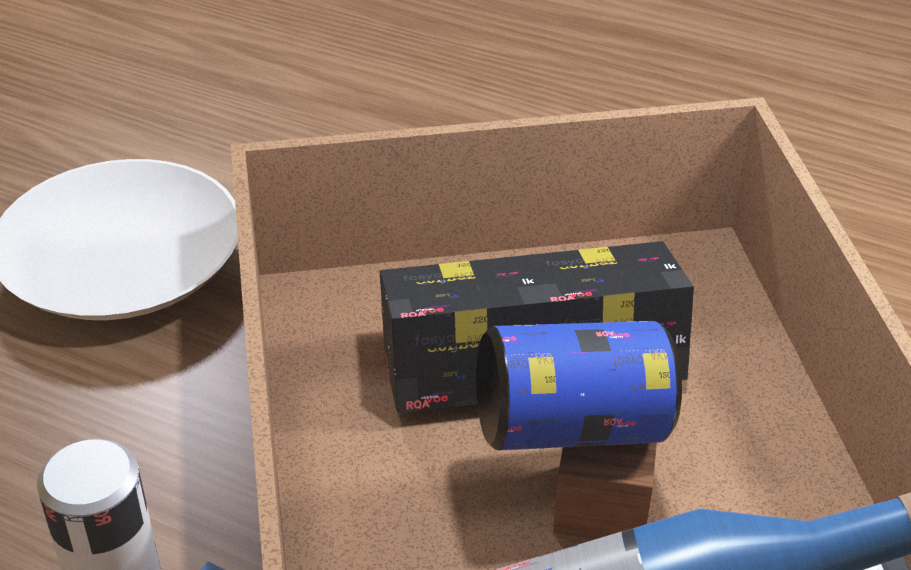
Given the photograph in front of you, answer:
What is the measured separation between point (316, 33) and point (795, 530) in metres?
0.790

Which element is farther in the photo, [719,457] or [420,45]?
[420,45]

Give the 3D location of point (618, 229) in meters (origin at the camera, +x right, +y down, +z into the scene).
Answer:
(0.130, -0.044, 1.068)

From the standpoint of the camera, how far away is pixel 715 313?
1.009 metres

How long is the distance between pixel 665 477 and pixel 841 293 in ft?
0.554

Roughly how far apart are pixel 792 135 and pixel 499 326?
50.1 centimetres

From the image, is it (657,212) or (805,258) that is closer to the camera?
(805,258)

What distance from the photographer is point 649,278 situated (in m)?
0.911

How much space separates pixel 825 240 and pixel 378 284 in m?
0.333

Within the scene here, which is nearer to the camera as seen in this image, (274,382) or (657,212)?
(274,382)

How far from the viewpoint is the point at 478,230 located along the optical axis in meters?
1.044

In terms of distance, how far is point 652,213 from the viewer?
106.2cm

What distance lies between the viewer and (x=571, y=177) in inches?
40.35

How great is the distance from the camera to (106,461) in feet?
2.366

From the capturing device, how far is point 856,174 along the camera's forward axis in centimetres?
114.6

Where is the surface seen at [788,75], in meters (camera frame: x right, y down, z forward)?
(0.313, -0.196, 1.262)

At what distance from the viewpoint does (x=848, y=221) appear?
1098mm
